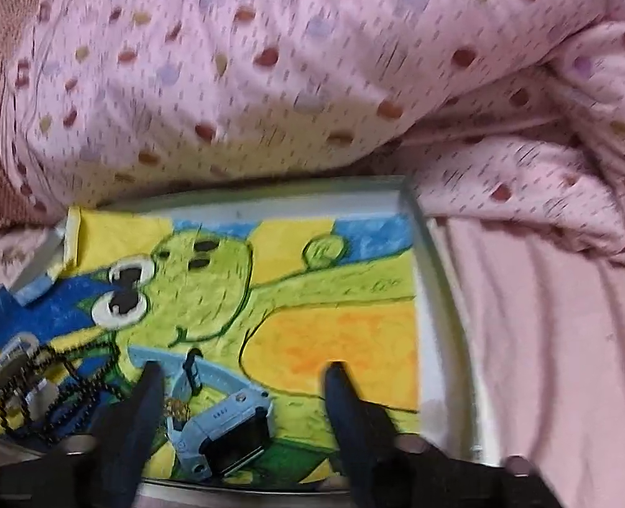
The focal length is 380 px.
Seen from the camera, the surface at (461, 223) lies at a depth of 12 inches.
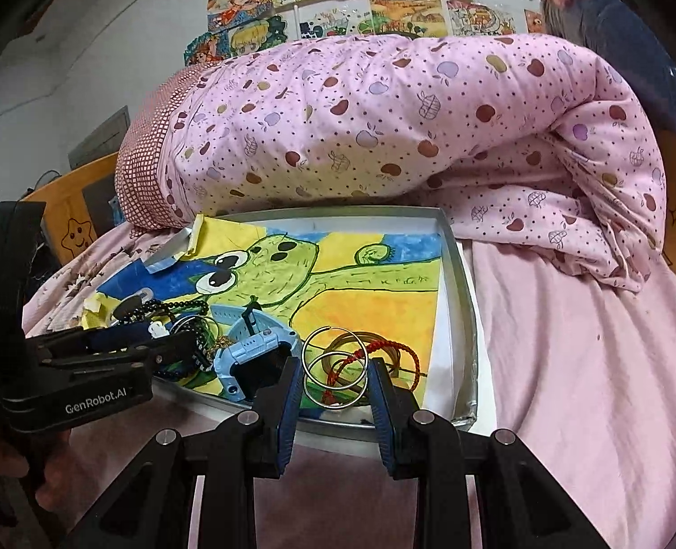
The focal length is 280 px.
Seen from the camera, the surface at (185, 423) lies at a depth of 6 inches.
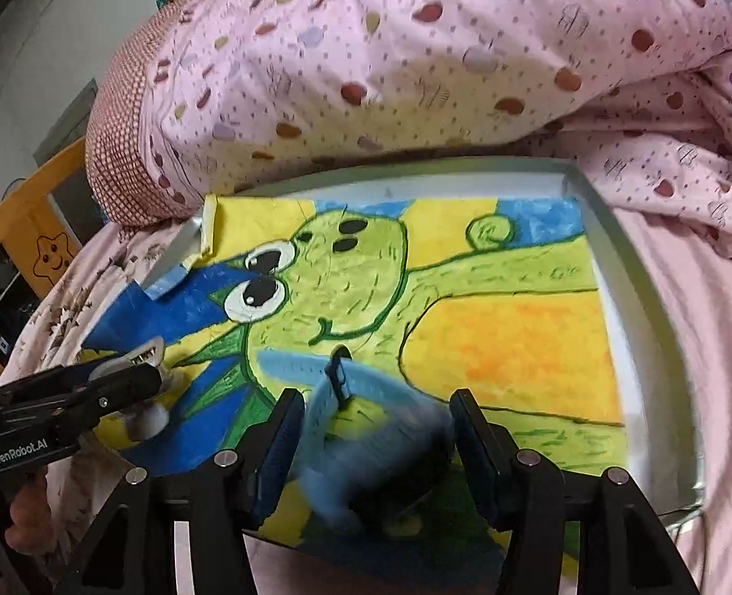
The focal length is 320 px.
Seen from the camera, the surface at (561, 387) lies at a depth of 5 inches.
